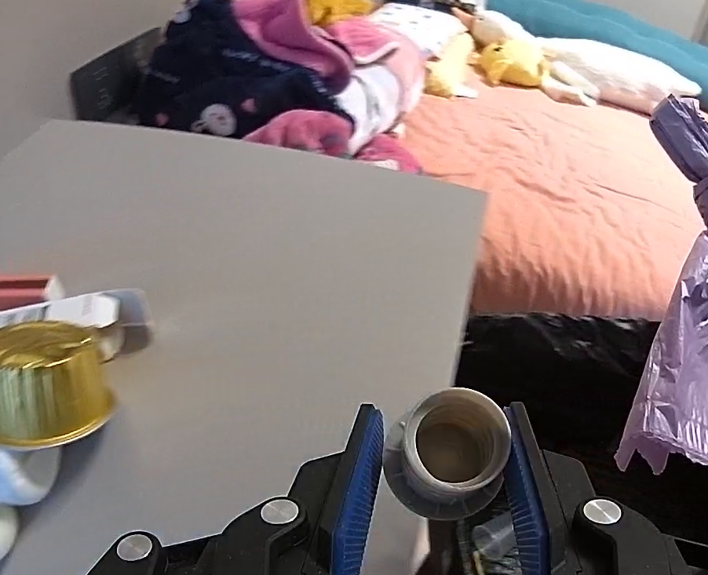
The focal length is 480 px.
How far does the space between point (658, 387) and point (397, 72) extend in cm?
82.9

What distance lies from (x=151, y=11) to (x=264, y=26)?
0.187 meters

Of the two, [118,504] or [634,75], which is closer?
[118,504]

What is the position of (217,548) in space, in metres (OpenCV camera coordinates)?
(-0.024, 0.042, 0.069)

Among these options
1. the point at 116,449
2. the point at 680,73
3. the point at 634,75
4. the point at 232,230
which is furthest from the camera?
the point at 680,73

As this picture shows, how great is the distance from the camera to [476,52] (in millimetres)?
1412

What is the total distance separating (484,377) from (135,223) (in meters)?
0.324

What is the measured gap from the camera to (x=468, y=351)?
1.302 ft

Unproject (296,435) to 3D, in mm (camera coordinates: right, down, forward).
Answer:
(-29, 70, 222)

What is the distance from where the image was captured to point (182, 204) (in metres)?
0.344

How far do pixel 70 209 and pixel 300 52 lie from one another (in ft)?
1.068

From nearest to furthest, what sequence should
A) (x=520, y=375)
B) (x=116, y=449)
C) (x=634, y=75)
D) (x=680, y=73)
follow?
(x=116, y=449) < (x=520, y=375) < (x=634, y=75) < (x=680, y=73)

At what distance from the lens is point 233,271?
0.296 metres

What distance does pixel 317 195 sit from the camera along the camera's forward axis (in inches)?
13.91

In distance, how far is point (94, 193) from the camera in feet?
1.163

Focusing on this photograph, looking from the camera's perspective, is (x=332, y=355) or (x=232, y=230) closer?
(x=332, y=355)

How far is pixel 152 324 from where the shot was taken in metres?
0.266

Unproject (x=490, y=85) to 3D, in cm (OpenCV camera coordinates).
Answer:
(36.2, -57.4, 124.1)

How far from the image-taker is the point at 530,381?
16.86 inches

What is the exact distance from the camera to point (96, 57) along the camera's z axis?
49.2 cm

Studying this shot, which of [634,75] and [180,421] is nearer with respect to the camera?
[180,421]

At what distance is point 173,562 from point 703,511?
21.95 inches

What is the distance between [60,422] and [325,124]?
1.324 feet
